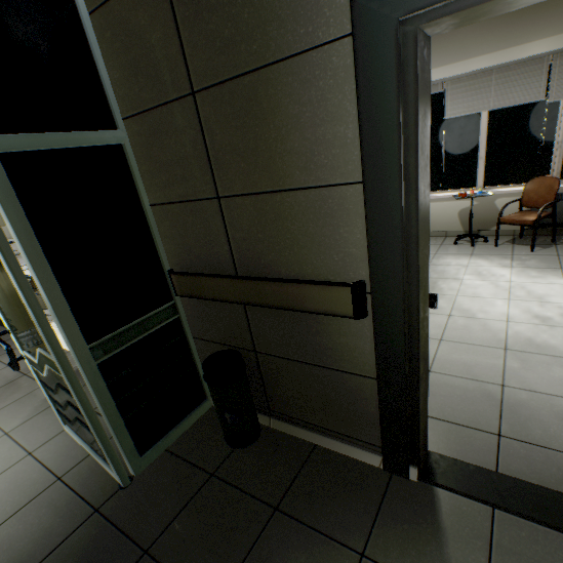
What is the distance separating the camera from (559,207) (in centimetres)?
479

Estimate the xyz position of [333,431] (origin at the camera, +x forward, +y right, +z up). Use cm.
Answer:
(201, 33, -94)

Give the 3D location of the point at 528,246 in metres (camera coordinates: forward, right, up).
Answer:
(4.75, 3.61, 0.50)

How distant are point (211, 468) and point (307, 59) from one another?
2275 mm

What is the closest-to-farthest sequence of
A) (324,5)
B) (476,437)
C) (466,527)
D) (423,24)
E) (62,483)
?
(423,24) < (324,5) < (466,527) < (476,437) < (62,483)

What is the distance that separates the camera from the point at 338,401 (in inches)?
74.2

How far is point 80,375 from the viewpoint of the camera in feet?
11.5

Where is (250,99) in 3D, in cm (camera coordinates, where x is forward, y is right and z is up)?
(148, -13, 79)

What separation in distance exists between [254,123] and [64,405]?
86.5 inches

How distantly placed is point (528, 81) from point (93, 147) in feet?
18.2

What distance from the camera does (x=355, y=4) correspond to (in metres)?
1.12

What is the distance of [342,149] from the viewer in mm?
1340

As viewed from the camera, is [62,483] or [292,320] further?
[62,483]

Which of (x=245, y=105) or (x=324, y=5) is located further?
(x=245, y=105)

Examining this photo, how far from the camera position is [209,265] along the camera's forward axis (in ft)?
6.72

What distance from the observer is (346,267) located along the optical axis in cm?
153

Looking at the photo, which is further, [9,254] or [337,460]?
[337,460]

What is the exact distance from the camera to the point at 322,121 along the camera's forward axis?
1343 millimetres

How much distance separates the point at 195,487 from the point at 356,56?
2338mm

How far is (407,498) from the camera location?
66.1 inches

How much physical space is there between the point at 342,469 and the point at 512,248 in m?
4.48

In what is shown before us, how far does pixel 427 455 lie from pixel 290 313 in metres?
1.17

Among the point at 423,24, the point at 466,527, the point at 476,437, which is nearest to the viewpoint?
the point at 423,24
